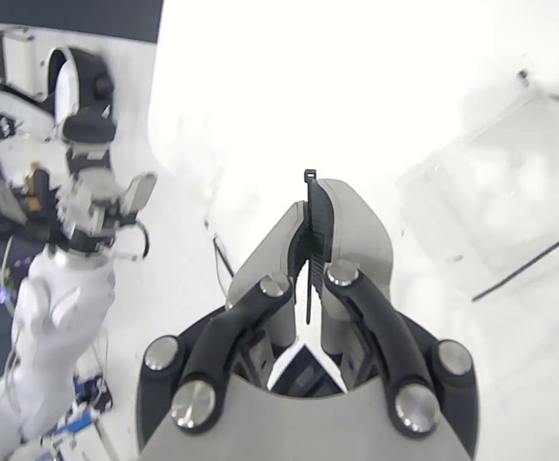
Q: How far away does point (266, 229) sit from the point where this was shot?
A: 36.1 centimetres
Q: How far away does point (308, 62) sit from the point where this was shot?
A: 25.8 centimetres
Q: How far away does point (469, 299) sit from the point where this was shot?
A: 22.1 centimetres
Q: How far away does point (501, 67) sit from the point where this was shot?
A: 16.4 centimetres
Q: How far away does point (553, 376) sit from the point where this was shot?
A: 19.5 centimetres
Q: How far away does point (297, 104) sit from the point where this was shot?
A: 28.0 centimetres
